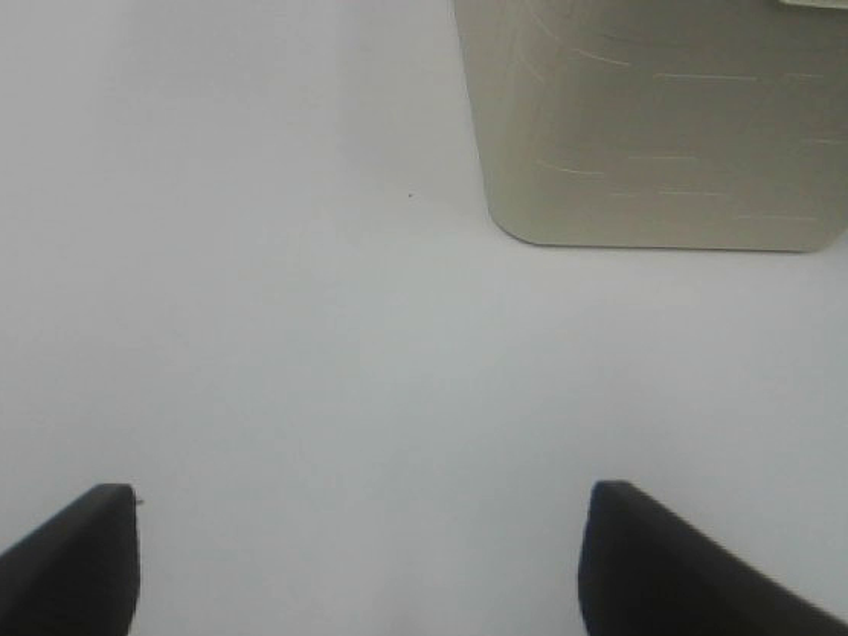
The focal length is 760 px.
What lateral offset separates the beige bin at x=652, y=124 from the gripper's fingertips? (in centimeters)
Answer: That's 14.2 centimeters to the right.
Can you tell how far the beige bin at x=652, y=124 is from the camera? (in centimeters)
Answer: It's roughly 36.0 centimeters from the lens.
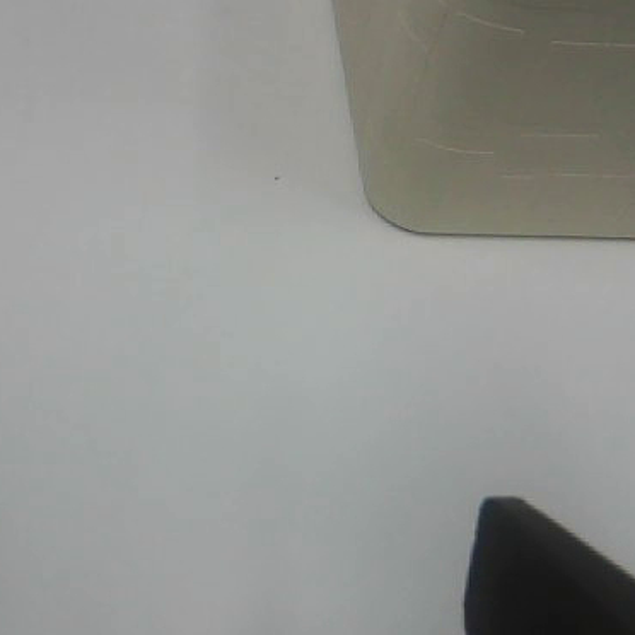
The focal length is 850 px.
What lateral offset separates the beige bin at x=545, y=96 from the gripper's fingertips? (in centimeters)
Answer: That's 14.1 centimeters to the right.
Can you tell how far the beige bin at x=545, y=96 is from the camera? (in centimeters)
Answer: It's roughly 35.9 centimeters from the lens.
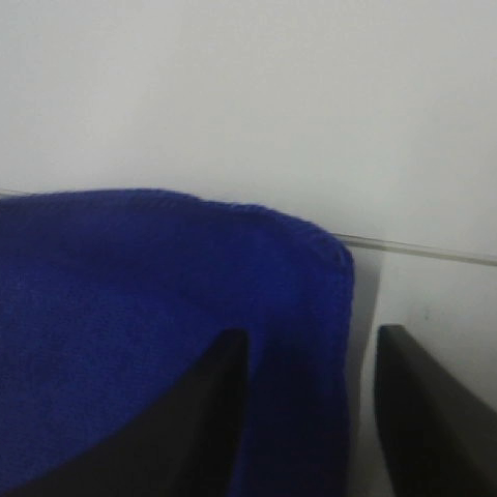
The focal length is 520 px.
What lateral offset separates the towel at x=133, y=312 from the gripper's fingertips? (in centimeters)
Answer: That's 5.2 centimeters to the left.
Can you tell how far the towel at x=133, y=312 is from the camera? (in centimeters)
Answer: It's roughly 15.6 centimeters from the lens.
